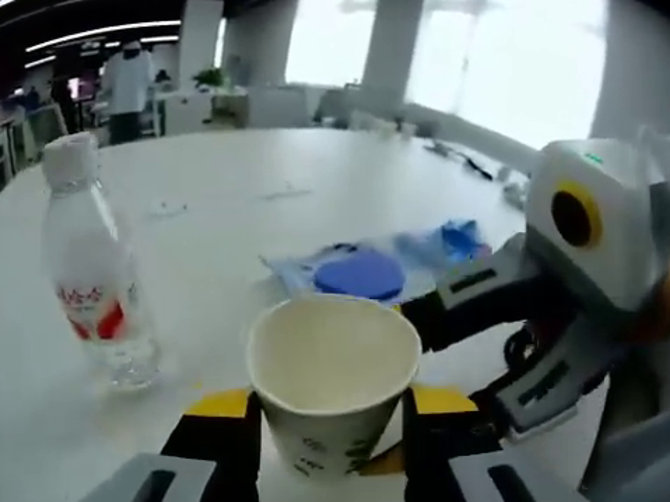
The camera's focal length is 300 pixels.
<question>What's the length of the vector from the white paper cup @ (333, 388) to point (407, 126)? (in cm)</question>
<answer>About 146.3cm</answer>
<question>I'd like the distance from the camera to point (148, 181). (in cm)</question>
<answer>About 49.4cm</answer>
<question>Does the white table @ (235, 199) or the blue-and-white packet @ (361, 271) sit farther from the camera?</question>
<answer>The white table</answer>
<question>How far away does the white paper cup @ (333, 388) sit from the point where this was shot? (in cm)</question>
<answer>About 12.0cm</answer>
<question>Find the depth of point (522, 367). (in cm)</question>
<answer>About 10.1cm</answer>
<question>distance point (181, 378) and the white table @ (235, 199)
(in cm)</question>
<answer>About 33.5cm</answer>
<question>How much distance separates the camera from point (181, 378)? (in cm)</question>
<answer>About 19.1cm</answer>
